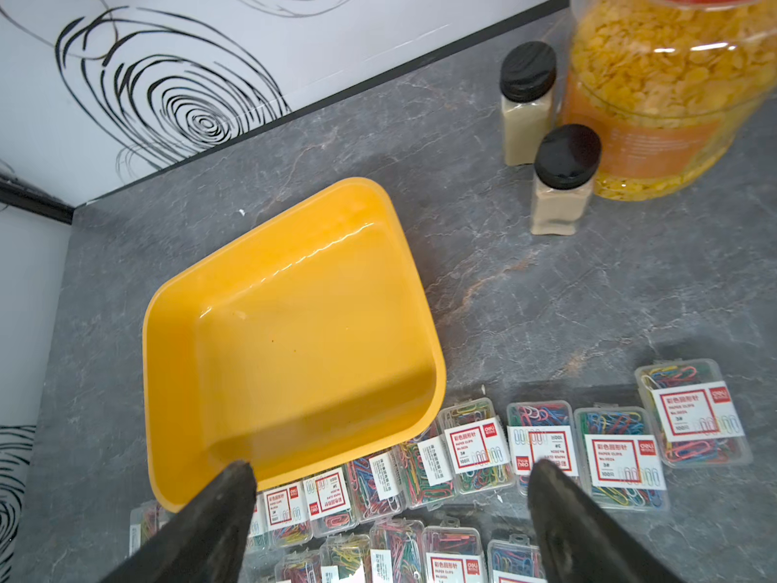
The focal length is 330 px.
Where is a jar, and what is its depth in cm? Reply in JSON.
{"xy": [528, 67], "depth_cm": 25.7}
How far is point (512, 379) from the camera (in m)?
0.314
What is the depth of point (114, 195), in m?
0.627
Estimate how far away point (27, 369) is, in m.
0.622
